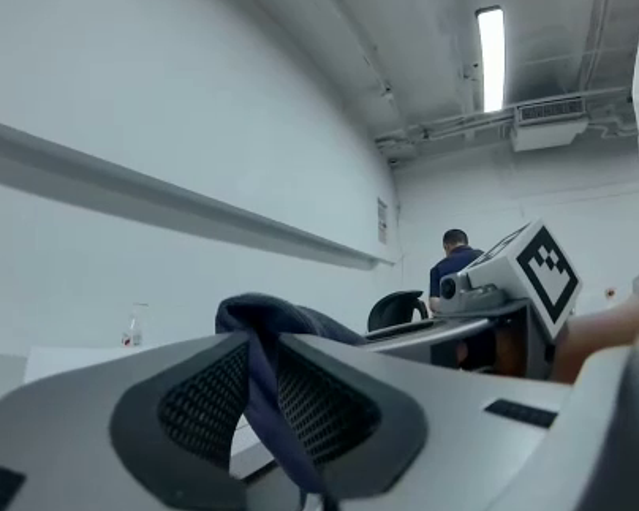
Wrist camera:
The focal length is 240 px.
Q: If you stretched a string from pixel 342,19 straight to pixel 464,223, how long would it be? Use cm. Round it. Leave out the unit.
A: 286
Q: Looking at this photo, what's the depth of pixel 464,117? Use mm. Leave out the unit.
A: 2573
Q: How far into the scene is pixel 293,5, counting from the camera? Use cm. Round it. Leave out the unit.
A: 126
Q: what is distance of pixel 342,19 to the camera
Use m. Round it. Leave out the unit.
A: 1.33
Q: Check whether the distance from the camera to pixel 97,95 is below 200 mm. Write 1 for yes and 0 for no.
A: 0
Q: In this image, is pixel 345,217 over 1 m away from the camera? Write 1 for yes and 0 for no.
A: 1
